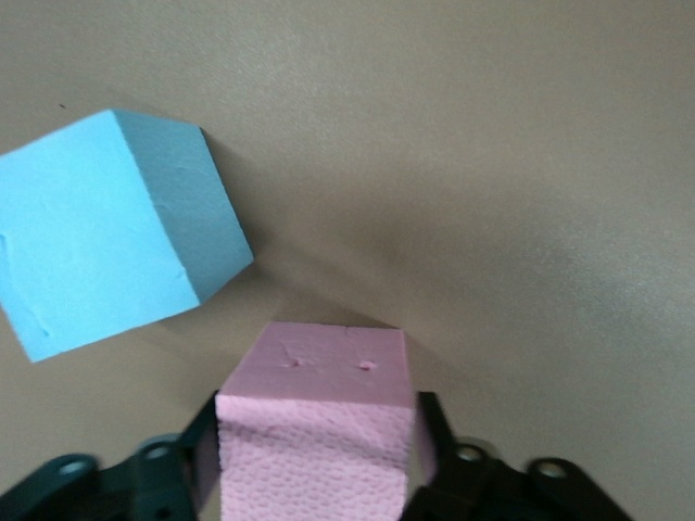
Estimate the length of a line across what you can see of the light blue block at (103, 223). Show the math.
Physical size: about 5.8 cm
Opposite edges: (63, 128), (145, 324)
Apparent size = sqrt((145 - 63)^2 + (324 - 128)^2) = 212 px
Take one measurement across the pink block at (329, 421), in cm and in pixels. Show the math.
Physical size: about 5.9 cm
Opposite edges: (219, 421), (412, 421)
Apparent size = 412 - 219 = 193 px
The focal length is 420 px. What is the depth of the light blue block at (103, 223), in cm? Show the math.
Distance = focal length * physical size / apparent size = 420 * 5.8 / 212 = 11.5 cm
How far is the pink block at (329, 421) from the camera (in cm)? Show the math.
Distance = focal length * physical size / apparent size = 420 * 5.9 / 193 = 12.8 cm
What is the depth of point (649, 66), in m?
0.156
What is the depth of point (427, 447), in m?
0.129
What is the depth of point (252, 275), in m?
0.182
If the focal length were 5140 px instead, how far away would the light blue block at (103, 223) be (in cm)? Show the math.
Distance = focal length * physical size / apparent size = 5140 * 5.8 / 212 = 140.6 cm
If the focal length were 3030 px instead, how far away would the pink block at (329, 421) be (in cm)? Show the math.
Distance = focal length * physical size / apparent size = 3030 * 5.9 / 193 = 92.6 cm
